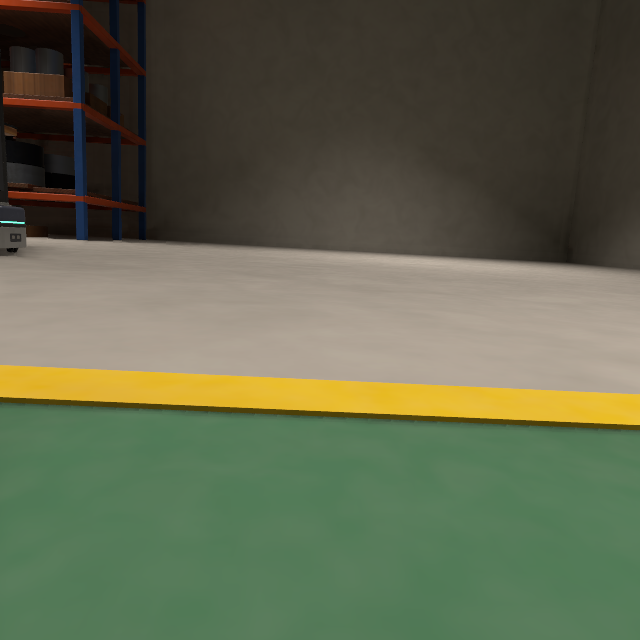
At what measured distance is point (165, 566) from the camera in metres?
0.235

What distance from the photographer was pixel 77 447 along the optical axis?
0.356 meters

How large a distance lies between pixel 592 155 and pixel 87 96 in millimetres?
7851

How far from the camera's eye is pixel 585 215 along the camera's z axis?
8378mm

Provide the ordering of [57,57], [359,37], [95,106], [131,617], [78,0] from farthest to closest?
[359,37]
[95,106]
[57,57]
[78,0]
[131,617]

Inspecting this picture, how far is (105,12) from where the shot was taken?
807.4cm

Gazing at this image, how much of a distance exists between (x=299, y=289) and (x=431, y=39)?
8.306m

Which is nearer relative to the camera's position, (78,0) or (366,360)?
(366,360)

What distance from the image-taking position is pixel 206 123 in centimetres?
839.3

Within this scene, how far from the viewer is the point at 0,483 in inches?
11.86

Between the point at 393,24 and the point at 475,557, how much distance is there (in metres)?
9.498

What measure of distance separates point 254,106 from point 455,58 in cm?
350.4

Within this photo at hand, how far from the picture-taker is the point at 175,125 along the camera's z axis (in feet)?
27.515

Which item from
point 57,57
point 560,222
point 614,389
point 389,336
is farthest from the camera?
point 560,222

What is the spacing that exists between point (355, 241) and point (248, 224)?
6.313 ft

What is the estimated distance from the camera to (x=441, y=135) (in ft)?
27.937

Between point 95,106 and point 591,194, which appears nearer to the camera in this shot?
point 95,106

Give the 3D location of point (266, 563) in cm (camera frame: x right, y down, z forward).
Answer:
(-2.6, 12.0, 24.1)

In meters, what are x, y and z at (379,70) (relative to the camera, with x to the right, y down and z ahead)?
(1.009, -4.230, 8.319)

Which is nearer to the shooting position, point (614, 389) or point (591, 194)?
point (614, 389)

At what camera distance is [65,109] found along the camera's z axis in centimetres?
572.5

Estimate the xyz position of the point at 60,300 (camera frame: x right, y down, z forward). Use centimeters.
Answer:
(-58.7, -4.4, 111.1)

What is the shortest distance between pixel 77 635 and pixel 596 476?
33.7cm
